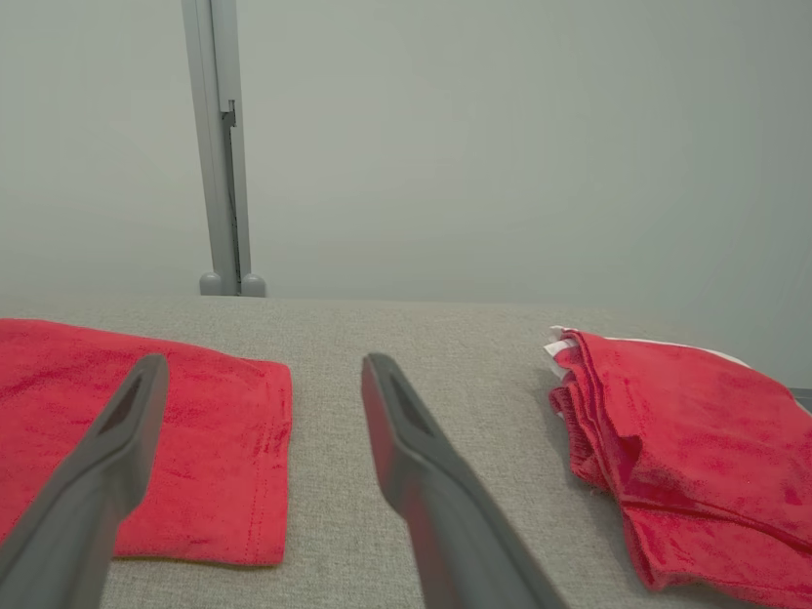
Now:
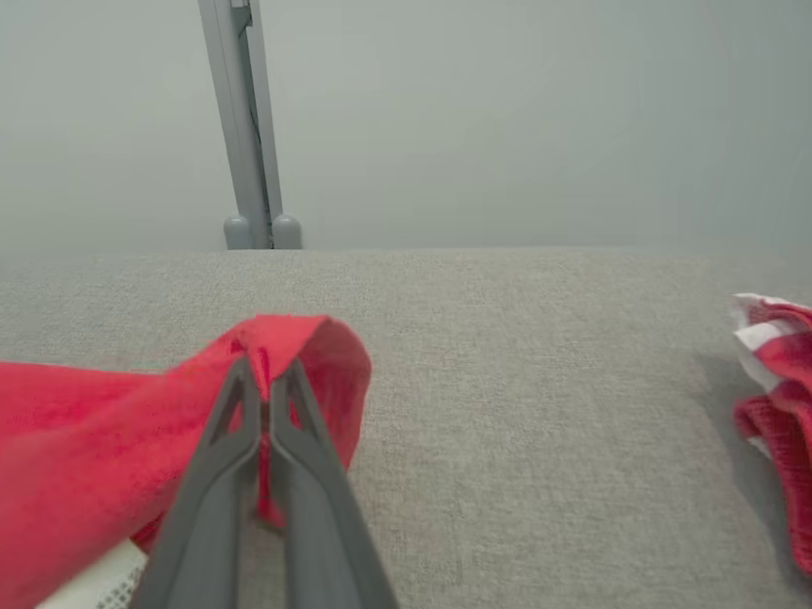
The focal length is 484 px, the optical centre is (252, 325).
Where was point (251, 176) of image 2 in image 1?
[225, 241]
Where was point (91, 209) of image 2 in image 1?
[81, 261]
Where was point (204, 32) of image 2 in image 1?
[196, 127]
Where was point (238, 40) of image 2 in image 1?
[224, 136]
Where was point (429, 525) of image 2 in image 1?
[361, 456]
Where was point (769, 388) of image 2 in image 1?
[562, 378]
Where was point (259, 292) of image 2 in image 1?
[243, 323]
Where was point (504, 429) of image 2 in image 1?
hidden
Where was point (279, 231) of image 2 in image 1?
[247, 287]
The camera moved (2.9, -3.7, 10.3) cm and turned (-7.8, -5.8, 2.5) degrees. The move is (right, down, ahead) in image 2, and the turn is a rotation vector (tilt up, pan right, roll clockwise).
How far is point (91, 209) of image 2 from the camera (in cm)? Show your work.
Same point in image 1: (81, 261)
Lens distortion: small
Corrected for the turn = (81, 261) rotated by (7.8, 5.8, -2.5) degrees = (127, 202)
Shift in x = 127 - 91 = 36 px
Pixels from centre = 127 - 252 = -125 px
Depth = (focal length * move right - pixels from centre * move ahead) / shift = (484 * 2.9 - (-125) * 10.3) / 36 = (1403.6 - (-1287.5)) / 36 = 2691.1 / 36 = 74.8 cm
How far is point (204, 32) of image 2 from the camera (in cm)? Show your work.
Same point in image 1: (196, 127)
Lens distortion: small
Corrected for the turn = (196, 127) rotated by (7.8, 5.8, -2.5) degrees = (233, 49)
Shift in x = 233 - 204 = 29 px
Pixels from centre = 233 - 252 = -19 px
Depth = (focal length * move right - pixels from centre * move ahead) / shift = (484 * 2.9 - (-19) * 10.3) / 29 = (1403.6 - (-195.7)) / 29 = 1599.3 / 29 = 55.1 cm
